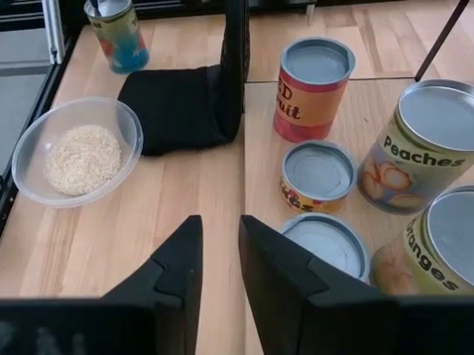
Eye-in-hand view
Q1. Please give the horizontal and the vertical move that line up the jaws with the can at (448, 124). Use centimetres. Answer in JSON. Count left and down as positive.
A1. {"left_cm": -16.8, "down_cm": -1.3}

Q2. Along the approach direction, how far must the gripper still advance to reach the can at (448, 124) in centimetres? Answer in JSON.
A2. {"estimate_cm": 12.5}

